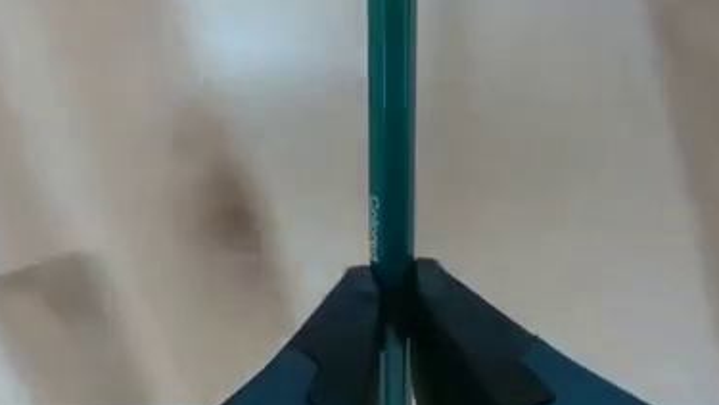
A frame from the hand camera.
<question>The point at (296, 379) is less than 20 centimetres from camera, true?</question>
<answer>yes</answer>
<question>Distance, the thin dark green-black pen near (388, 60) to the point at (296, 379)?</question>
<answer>Approximately 4.9 centimetres.</answer>
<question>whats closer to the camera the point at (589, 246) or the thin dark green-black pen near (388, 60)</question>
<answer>The thin dark green-black pen near (388, 60).</answer>
